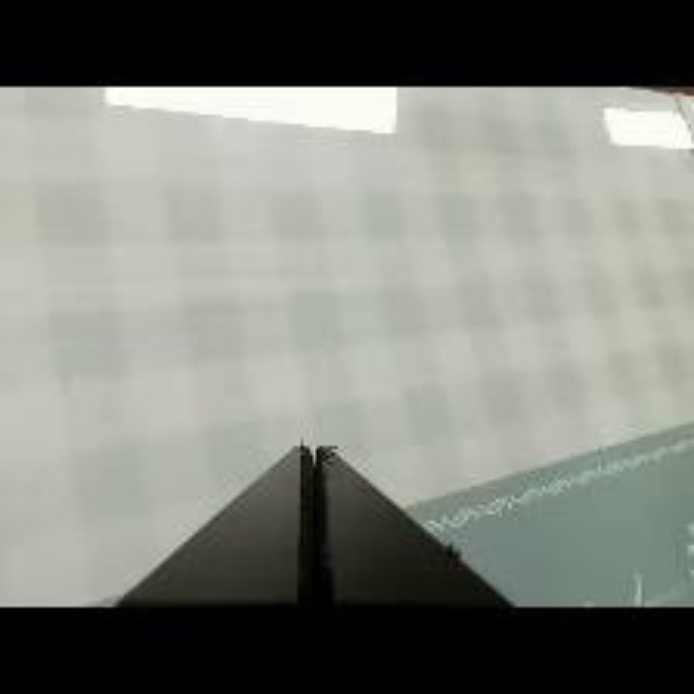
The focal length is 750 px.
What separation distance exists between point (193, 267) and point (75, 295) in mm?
77

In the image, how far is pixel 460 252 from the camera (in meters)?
0.60

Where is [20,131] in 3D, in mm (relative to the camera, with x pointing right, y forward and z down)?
(-178, 436, -134)

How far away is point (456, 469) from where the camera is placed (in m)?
0.53

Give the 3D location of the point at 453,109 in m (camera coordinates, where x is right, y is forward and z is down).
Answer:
(0.112, 0.640, -0.214)

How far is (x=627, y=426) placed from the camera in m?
0.64

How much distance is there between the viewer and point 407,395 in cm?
53.0

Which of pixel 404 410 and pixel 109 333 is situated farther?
pixel 404 410

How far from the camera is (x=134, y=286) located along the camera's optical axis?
1.467 ft

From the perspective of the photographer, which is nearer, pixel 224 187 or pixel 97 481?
pixel 97 481

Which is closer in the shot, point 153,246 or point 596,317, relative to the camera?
point 153,246

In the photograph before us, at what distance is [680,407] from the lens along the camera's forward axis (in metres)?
0.69

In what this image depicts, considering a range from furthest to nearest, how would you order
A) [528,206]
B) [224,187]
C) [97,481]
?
1. [528,206]
2. [224,187]
3. [97,481]

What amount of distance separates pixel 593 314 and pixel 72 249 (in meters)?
0.45

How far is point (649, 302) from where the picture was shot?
71.0 cm

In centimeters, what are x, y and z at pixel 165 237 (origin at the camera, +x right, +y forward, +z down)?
(-9.9, 46.8, -7.7)

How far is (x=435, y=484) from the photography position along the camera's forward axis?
0.52 m

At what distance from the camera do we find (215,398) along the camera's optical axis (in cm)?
45.4

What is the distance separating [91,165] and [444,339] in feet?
0.91

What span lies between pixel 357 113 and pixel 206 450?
11.82 inches

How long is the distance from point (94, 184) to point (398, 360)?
0.24m

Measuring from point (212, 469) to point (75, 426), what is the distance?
83 mm

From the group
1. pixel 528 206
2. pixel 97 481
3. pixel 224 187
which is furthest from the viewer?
pixel 528 206
